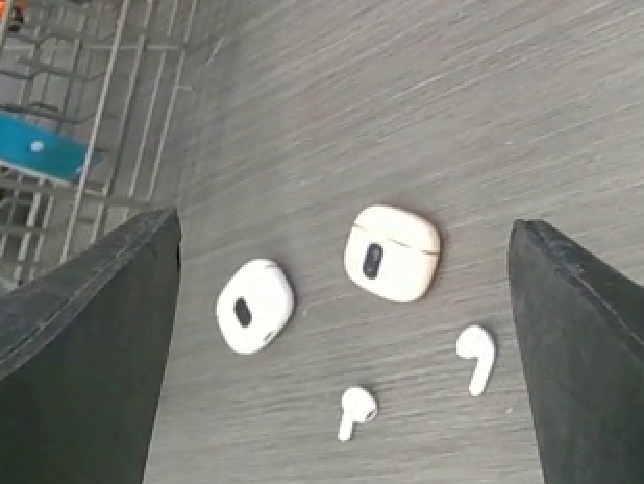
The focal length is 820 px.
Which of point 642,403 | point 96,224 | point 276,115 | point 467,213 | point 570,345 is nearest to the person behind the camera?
point 642,403

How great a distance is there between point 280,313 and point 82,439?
0.368m

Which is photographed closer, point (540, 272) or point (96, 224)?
point (540, 272)

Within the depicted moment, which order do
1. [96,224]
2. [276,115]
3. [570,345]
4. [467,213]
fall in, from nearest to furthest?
[570,345] < [467,213] < [276,115] < [96,224]

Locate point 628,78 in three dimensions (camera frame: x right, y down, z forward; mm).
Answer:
(137, -73, 355)

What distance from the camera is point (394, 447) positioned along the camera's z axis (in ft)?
1.387

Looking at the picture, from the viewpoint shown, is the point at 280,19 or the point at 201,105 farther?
the point at 201,105

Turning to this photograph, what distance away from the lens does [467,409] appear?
0.395m

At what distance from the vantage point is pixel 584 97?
0.369m

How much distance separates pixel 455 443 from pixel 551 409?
0.286 m

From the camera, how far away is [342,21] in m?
0.490

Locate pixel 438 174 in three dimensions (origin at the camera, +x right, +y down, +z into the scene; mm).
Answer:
(61, -36, 424)

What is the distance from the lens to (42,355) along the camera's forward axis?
91 mm

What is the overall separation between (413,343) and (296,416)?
92 millimetres

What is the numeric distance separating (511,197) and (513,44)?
7.8cm

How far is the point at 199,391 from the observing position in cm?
53.7

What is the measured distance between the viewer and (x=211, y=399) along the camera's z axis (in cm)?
52.8

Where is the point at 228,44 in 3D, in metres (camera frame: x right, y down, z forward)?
(-0.066, -0.139, 0.568)

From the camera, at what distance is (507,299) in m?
0.387

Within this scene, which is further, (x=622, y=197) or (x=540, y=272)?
(x=622, y=197)

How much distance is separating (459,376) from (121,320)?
300mm

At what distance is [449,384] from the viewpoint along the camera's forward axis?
15.93 inches

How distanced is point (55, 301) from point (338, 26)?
0.414 m
